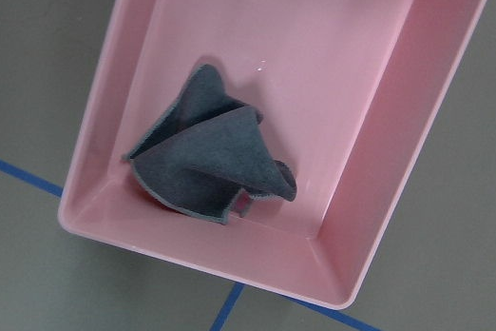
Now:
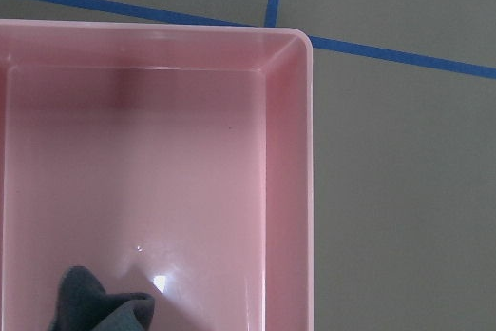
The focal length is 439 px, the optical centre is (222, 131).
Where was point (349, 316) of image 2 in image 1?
[414, 189]
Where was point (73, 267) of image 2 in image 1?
[207, 64]
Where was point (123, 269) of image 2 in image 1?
[243, 81]
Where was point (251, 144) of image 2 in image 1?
[394, 9]
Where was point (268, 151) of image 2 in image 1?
[408, 21]
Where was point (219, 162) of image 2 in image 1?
[359, 15]
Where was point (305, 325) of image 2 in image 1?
[404, 167]
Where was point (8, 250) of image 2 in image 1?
[152, 31]
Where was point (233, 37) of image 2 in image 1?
out of view
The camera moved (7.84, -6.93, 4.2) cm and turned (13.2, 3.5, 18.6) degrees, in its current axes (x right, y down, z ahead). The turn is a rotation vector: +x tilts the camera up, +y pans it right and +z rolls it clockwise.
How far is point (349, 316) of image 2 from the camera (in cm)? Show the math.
Match in image 1: (414, 189)
Lens distortion: small
With the camera's turn undone = (414, 189) rotated by (-13.2, -3.5, -18.6) degrees = (415, 229)
Parallax in y = 229 - 316 = -87 px
Pixels from centre = 229 - 131 = 98 px
Depth = (focal length * move down - pixels from centre * move ahead) / parallax = (439 * (-6.93) - 98 * 4.2) / (-87) = (-3042.27 - 411.6) / (-87) = -3453.87 / (-87) = 39.7 cm
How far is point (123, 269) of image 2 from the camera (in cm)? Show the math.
Match in image 1: (243, 81)
Lens distortion: small
With the camera's turn undone = (243, 81) rotated by (-13.2, -3.5, -18.6) degrees = (216, 181)
Parallax in x = 216 - 123 = 93 px
Pixels from centre = 216 - 222 = -6 px
Depth = (focal length * move right - pixels from centre * move ahead) / parallax = (439 * 7.84 - (-6) * 4.2) / 93 = (3441.76 - (-25.2)) / 93 = 3466.96 / 93 = 37.3 cm
